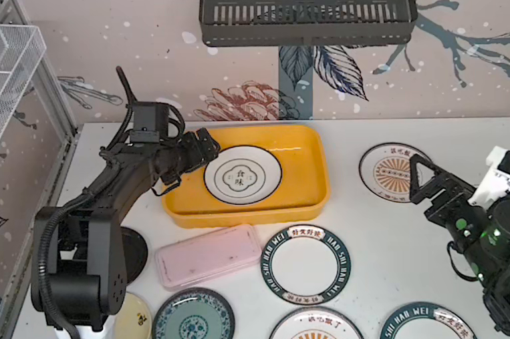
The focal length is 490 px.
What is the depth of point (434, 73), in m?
1.166
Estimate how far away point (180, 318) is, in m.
0.908
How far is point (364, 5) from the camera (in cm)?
95.7
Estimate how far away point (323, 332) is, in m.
0.882
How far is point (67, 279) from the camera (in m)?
0.551
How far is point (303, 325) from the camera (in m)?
0.891
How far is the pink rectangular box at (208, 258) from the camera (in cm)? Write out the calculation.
Endpoints: (158, 276), (258, 239)
Physical size ≈ 20.7 cm
Size in pixels = √((258 - 158)² + (276 - 239)²) = 107 px
Distance from the camera = focal length · physical size / size in pixels = 490 · 20.7 / 107 = 94.8 cm
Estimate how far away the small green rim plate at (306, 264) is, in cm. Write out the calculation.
Endpoints: (306, 223), (306, 304)
Physical size ≈ 16.8 cm
Size in pixels = 304 - 223 = 81 px
Distance from the camera = focal length · physical size / size in pixels = 490 · 16.8 / 81 = 101.6 cm
